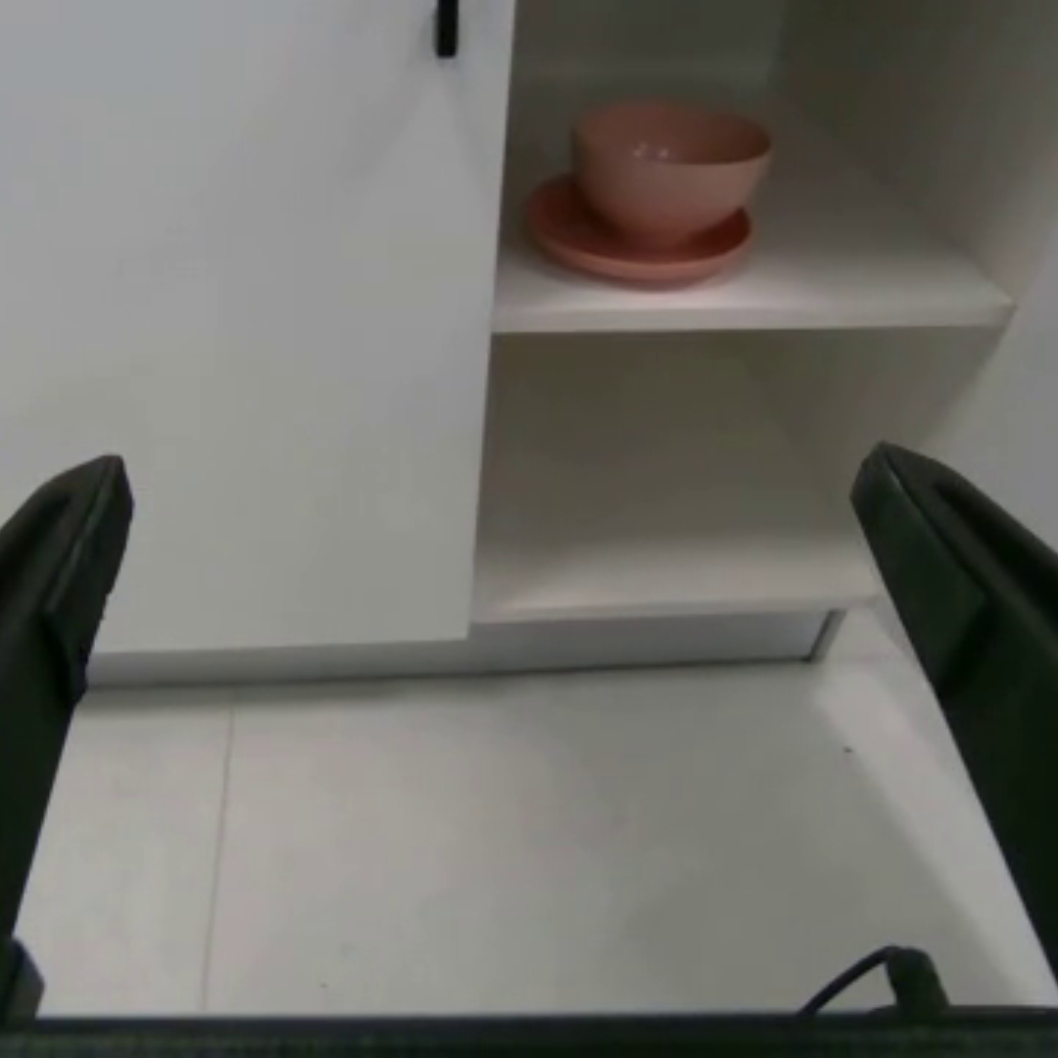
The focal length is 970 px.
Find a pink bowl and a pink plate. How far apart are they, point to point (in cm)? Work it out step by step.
Pink bowl: at (659, 192), depth ≈ 65.2 cm
Pink plate: at (574, 236), depth ≈ 68.4 cm
Difference in the image plane ≈ 5.7 cm
Depth difference = 68.4 - 65.2 = 3.2 cm
Distance = sqrt(difference in the image plane^2 + depth difference^2) = sqrt(5.7^2 + 3.2^2) = 6.5 cm
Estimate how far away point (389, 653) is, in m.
0.871
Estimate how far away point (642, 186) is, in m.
0.652
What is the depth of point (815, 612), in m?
0.903
